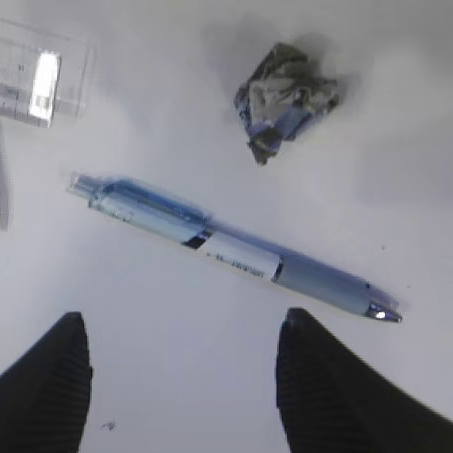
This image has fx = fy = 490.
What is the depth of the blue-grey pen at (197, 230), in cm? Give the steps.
Actual size: about 14.9 cm
Endpoints: (72, 178), (396, 312)
Apparent size = sqrt((396 - 72)^2 + (312 - 178)^2) = 351 px
Depth = focal length * actual size / apparent size = 490 * 14.9 / 351 = 20.8 cm
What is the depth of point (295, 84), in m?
0.170
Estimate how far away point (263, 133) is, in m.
0.179
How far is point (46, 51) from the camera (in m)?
0.195
